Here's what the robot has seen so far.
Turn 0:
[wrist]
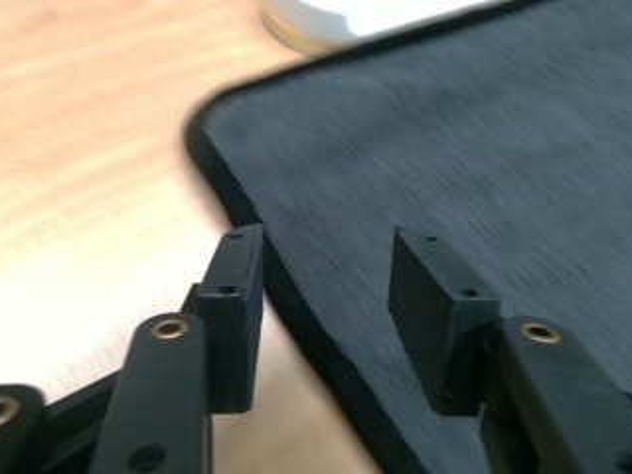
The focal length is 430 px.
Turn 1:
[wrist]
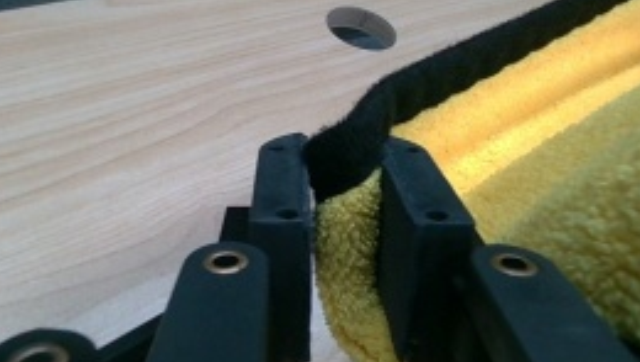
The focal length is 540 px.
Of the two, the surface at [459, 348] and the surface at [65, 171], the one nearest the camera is the surface at [459, 348].
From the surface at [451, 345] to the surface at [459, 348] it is 3 mm.
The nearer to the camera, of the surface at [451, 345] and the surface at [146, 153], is the surface at [451, 345].
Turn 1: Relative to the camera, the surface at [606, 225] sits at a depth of 82 mm.
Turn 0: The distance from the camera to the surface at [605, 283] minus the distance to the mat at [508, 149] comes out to -32 mm.
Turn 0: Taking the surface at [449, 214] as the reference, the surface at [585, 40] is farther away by 100 mm.
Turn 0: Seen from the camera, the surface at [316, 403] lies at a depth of 125 mm.
